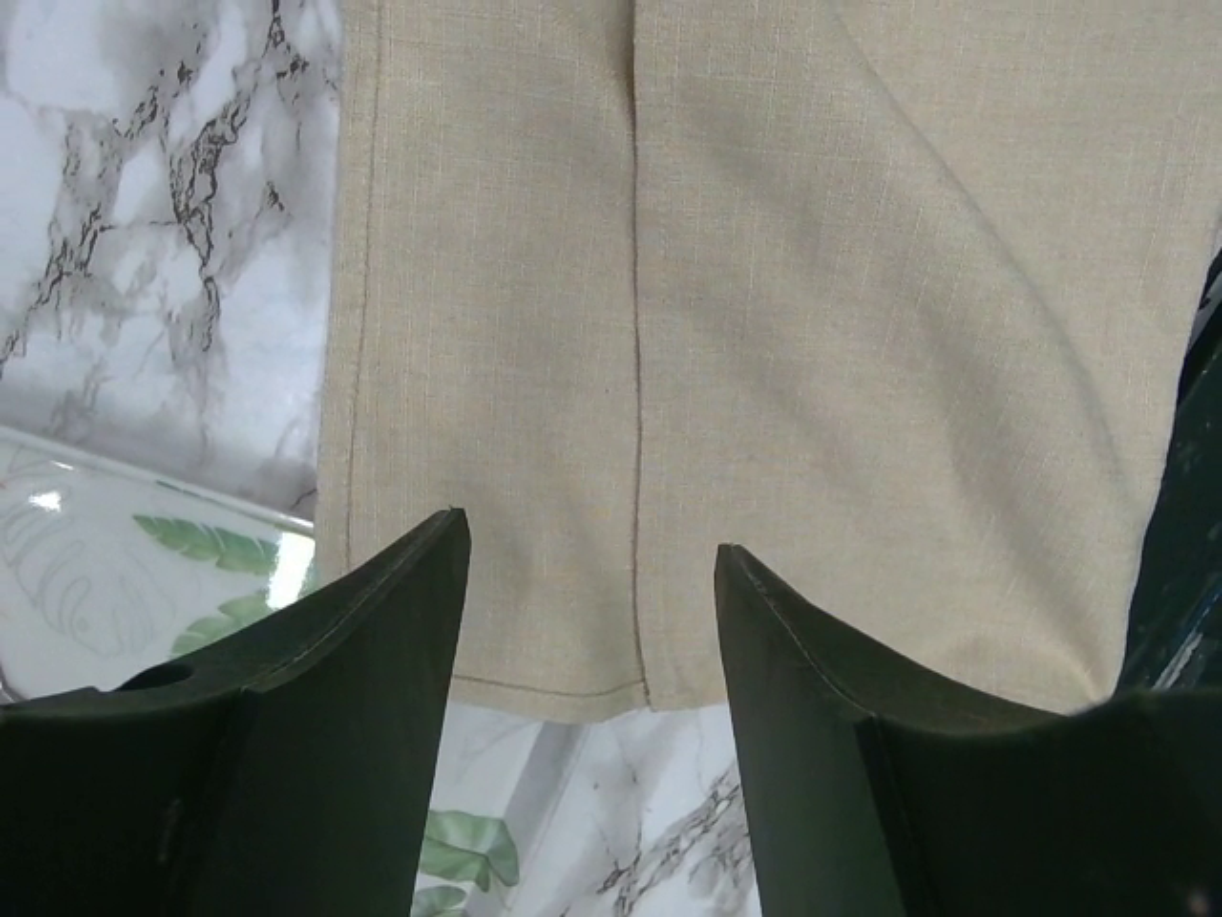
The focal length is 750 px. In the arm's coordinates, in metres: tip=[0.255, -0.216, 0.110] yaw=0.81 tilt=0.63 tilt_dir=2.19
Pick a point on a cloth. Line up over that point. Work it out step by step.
Cloth: pixel (821, 285)
Where the gripper would land: (557, 453)
Gap right in the picture ≈ 0.085 m
Gap up in the picture ≈ 0.052 m
Picture right, in the arm's axes = (cos(yaw), sin(yaw)) = (cos(0.81), sin(0.81)) = (0.689, 0.724)
Picture up, in the arm's axes = (-sin(yaw), cos(yaw)) = (-0.724, 0.689)
Move = gap right × picture right + gap up × picture up = 0.085 × (0.689, 0.724) + 0.052 × (-0.724, 0.689) = (0.021, 0.097) m
Goal = tip + move = (0.255, -0.216) + (0.021, 0.097) = (0.276, -0.119) m
Distance to move = √(0.021² + 0.097²) = 0.099 m
Lined up before the move (within 0.02 m)? 0.099 ≥ 0.02, so no
